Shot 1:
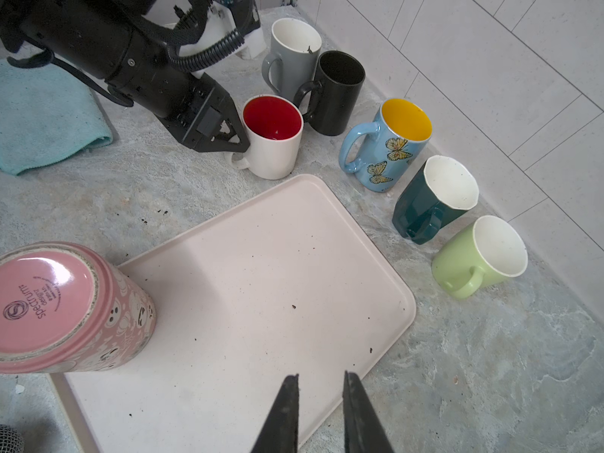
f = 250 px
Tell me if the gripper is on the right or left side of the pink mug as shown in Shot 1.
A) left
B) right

B) right

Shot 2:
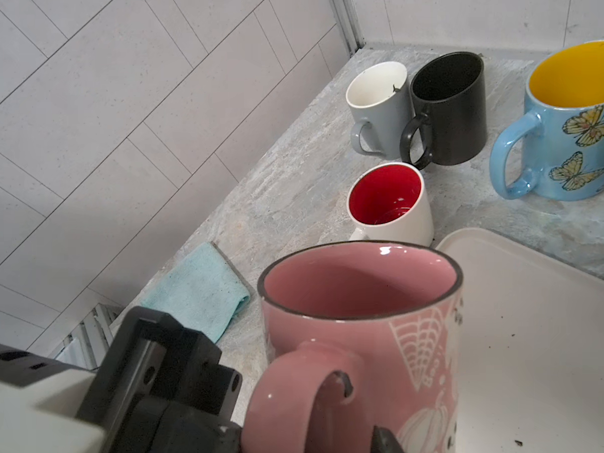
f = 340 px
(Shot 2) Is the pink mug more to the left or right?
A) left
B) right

B) right

